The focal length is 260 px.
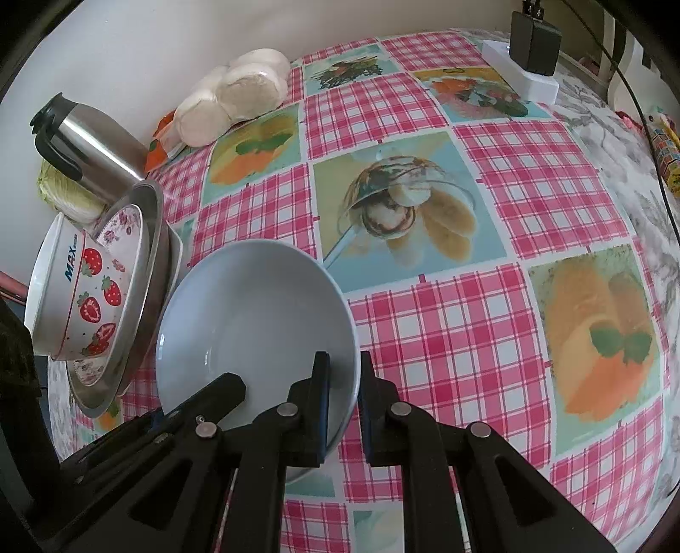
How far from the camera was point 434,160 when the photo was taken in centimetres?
16.4

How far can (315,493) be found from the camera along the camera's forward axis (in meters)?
0.123

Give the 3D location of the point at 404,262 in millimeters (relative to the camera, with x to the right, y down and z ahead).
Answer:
(39, -18, 150)

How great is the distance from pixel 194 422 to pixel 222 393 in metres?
0.025

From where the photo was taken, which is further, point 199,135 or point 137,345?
point 199,135

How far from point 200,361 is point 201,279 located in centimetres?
5.0

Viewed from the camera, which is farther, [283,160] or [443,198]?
[283,160]

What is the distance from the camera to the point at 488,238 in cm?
13.7

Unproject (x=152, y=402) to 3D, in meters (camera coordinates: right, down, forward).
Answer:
(-0.172, 0.102, 0.180)

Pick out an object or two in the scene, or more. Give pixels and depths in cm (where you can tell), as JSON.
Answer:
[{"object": "strawberry bowl", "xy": [94, 311]}, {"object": "steel flask", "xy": [85, 149]}, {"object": "checked tablecloth", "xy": [446, 323], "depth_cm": 13.2}]

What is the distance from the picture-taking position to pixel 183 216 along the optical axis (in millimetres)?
235

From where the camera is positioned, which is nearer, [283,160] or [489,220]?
[489,220]

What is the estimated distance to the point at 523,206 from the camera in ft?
0.442

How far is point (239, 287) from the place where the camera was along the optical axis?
14.1 centimetres

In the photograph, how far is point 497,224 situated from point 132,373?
0.261m

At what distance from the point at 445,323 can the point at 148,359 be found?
249mm

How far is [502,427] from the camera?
0.106 metres

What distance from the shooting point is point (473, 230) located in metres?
0.142
